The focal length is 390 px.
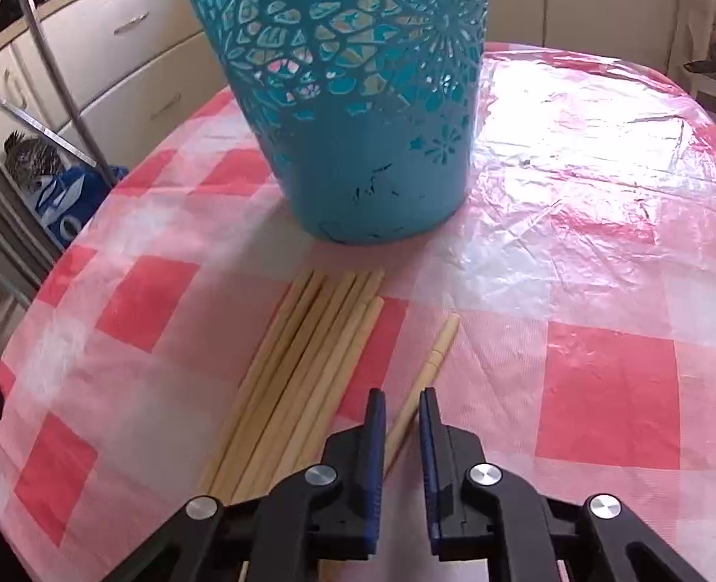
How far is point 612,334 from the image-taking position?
0.126 metres

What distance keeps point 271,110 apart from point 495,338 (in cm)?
12.1

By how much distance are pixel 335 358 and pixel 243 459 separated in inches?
2.06

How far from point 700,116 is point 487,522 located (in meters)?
0.358

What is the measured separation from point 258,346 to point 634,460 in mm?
151

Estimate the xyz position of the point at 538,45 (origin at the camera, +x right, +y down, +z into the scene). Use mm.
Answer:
(483, -706, 838)

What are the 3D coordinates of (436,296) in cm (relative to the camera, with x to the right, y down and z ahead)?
(3.2, 0.2, 15.6)

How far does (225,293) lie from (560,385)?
0.152 m

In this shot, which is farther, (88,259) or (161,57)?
(161,57)

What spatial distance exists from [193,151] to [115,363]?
0.195 m

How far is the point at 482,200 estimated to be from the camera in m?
0.187

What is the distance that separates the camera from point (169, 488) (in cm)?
12.3

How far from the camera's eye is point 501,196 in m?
0.186

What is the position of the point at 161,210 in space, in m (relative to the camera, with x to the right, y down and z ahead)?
(-0.140, -0.057, 0.243)

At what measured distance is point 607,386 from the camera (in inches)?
4.49

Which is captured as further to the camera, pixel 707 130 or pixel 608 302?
pixel 707 130

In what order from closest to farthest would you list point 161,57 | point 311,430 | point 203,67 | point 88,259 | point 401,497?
1. point 401,497
2. point 311,430
3. point 88,259
4. point 161,57
5. point 203,67

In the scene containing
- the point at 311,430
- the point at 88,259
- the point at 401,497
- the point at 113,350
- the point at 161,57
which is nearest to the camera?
the point at 401,497

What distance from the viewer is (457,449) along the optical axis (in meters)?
0.087

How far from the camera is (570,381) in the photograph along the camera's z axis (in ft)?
0.391

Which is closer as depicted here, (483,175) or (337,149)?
(337,149)

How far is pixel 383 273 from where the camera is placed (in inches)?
6.66

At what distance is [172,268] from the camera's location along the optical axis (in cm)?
20.1
